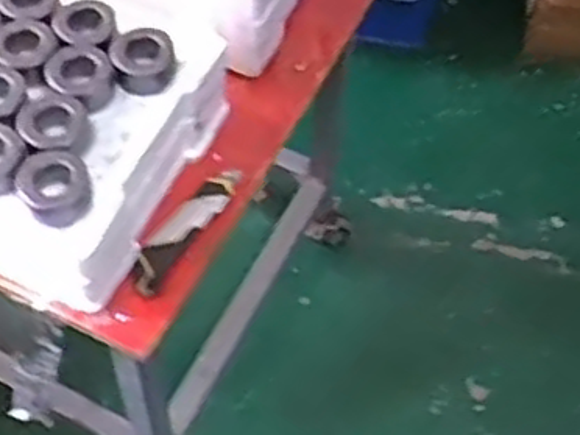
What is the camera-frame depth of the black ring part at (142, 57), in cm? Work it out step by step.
Edges: (107, 55), (175, 55)
True size parallel to the image plane ≈ 6.7 cm
Size in pixels = 175 - 107 = 68 px
Focal length ≈ 990 px
Depth = focal length · true size / size in pixels = 990 · 6.7 / 68 = 97.5 cm
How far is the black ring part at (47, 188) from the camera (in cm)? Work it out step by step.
Edges: (13, 187), (91, 187)
True size parallel to the image plane ≈ 7.0 cm
Size in pixels = 91 - 13 = 78 px
Depth = focal length · true size / size in pixels = 990 · 7.0 / 78 = 88.8 cm
